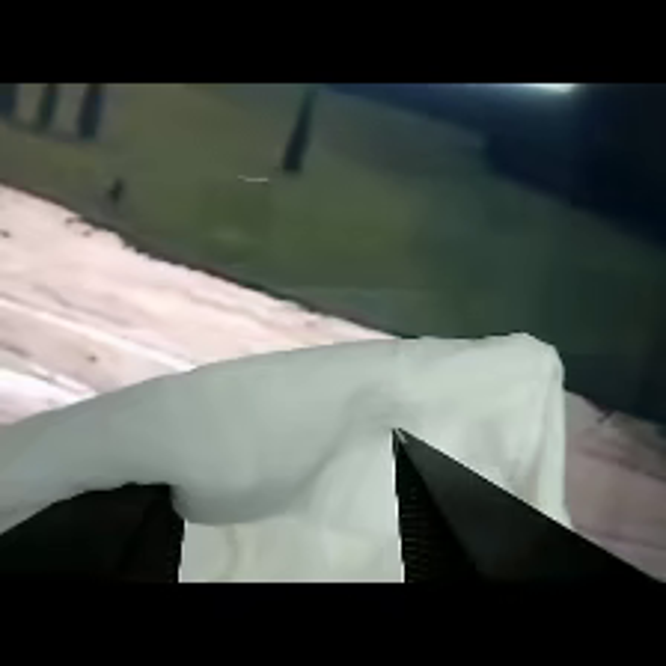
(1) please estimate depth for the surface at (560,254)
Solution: Depth: 0.221m.
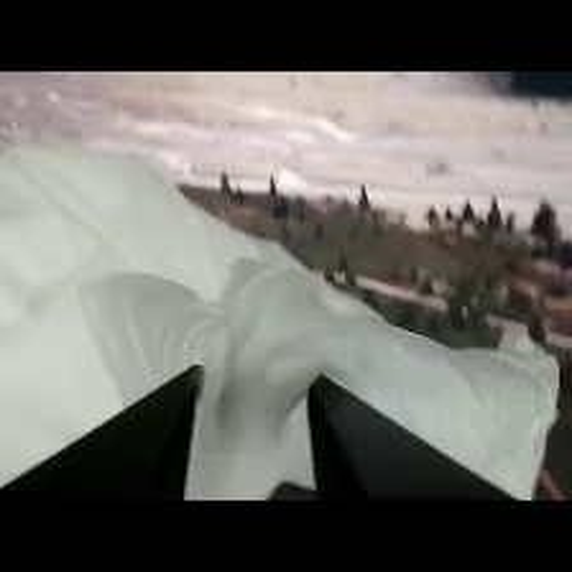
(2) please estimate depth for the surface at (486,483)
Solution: Depth: 0.144m.
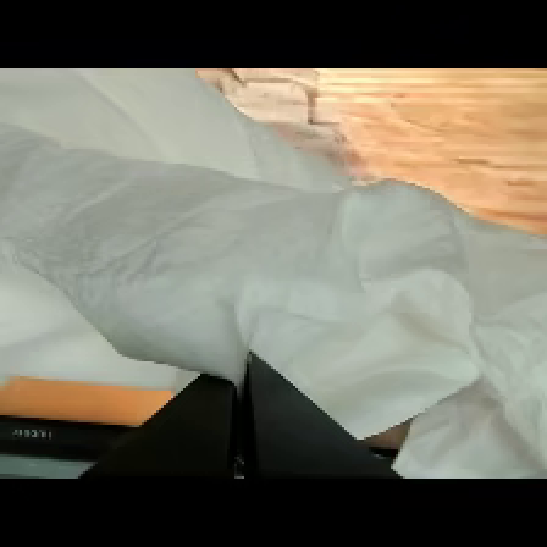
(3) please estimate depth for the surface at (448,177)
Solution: Depth: 0.344m.
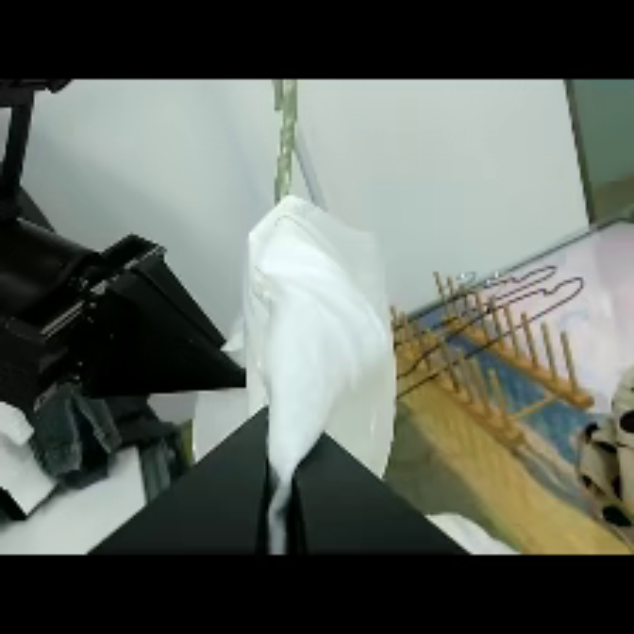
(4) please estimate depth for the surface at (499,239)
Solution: Depth: 1.247m.
